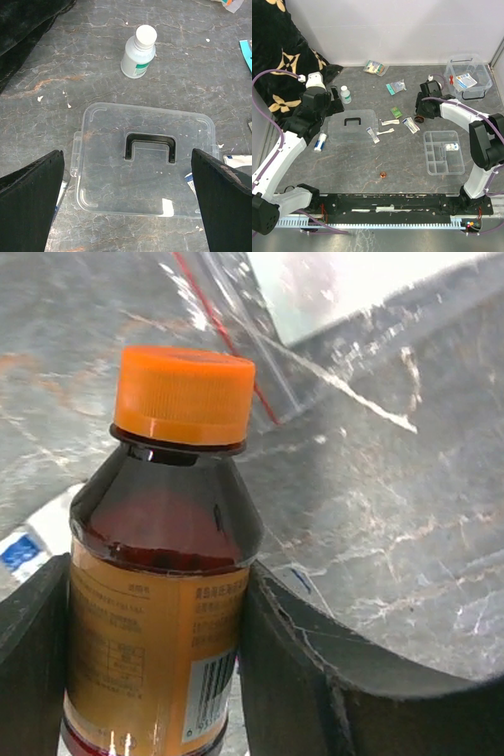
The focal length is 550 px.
The camera depth at the brown syrup bottle at pixel x=163, y=617 is 11.0 centimetres.
The camera is separated from the point at x=273, y=437 by 18.0 centimetres.
The range from the camera to the point at x=449, y=456 is 17.9 centimetres.
